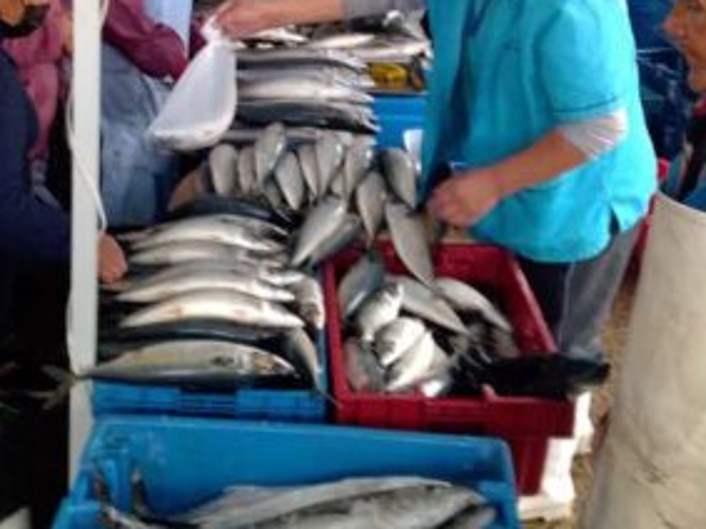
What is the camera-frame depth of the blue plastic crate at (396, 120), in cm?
417.6
